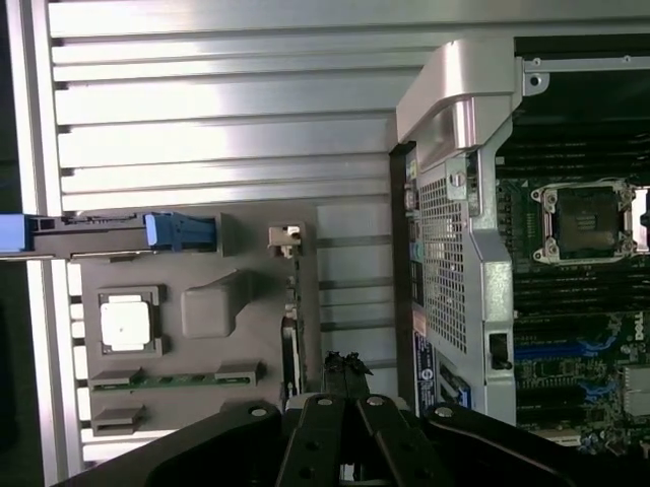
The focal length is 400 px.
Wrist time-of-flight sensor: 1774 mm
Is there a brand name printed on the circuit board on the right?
Yes, the board has DELL printed on it.
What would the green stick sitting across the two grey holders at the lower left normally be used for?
It looks like a memory module, which gives a computer working memory while it runs.
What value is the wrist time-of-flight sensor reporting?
1774 mm
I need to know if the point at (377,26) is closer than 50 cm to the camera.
yes
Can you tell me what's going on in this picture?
A dark gripper reaches in over a ridged metal surface, with a grey tray holding computer parts on the left and an open computer case showing its circuit board on the right.
